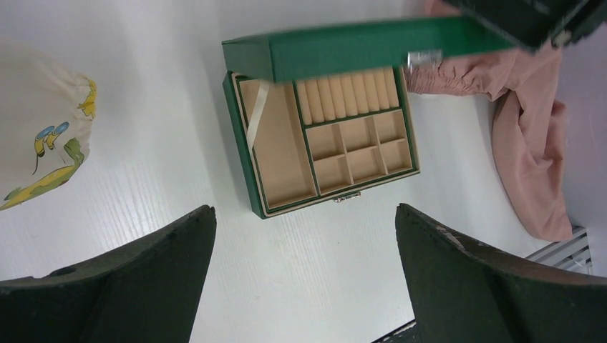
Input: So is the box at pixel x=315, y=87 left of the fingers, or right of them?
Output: right
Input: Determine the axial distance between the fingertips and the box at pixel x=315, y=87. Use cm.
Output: 23.5cm
